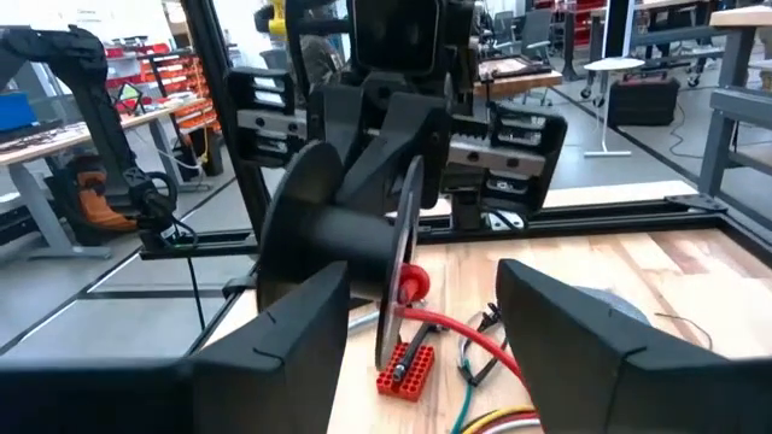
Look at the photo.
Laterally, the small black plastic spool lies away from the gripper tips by 1.1 inches to the left.
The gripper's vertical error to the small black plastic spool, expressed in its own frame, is 0.2 inches up.
